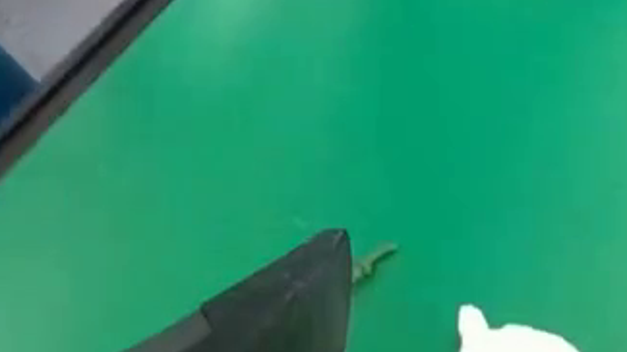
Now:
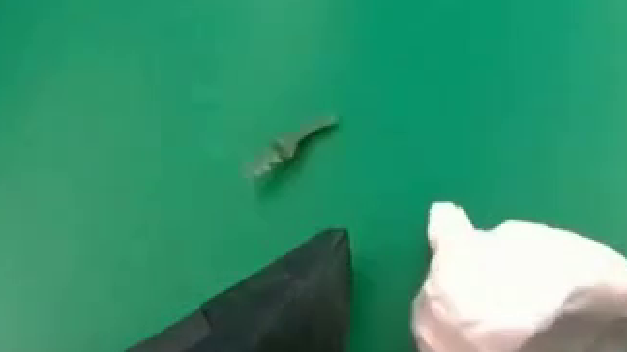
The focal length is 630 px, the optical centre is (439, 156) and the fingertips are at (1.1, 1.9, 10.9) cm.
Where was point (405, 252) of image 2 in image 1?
[444, 341]
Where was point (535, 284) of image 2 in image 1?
out of view
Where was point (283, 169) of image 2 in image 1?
[361, 281]
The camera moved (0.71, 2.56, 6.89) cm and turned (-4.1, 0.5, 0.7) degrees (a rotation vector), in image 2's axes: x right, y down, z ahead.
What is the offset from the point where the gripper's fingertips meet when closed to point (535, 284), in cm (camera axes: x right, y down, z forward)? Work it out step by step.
Same point in image 1: out of view, so can't triangulate
Depth by eye ~ 9.5 cm
Right of the camera = (x - centre x) * depth / focal length = (535 - 439) * 9.5 / 630 = 1.4 cm
Down from the camera = (y - centre y) * depth / focal length = (284 - 156) * 9.5 / 630 = 1.9 cm
Offset = (right, down, depth) - fingertips = (1.4, 1.9, 9.5) - (1.1, 1.9, 10.9) = (0.3, 0.0, -1.4) cm
Between the fingers? yes
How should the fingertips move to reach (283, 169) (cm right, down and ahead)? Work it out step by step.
Same point in image 1: (361, 281)
Lens distortion: small
Without the rotation = (361, 281) rotated by (4.1, -0.5, -0.7) degrees = (358, 236)
Disparity in x = 358 - 283 = 75 px
Pixels from centre = 358 - 439 = -81 px
Depth = (focal length * move right - pixels from centre * move ahead) / disparity = (630 * 0.71 - (-81) * 6.89) / 75 = (447.3 - (-558.09)) / 75 = 1005.39 / 75 = 13.4 cm
Right of the camera = (x - centre x) * depth / focal length = (283 - 439) * 13.4 / 630 = -3.3 cm
Down from the camera = (y - centre y) * depth / focal length = (169 - 156) * 13.4 / 630 = 0.3 cm
Offset = (right, down, depth) - fingertips = (-3.3, 0.3, 13.4) - (1.1, 1.9, 10.9) = (-4.4, -1.6, 2.5) cm
Between the fingers? no
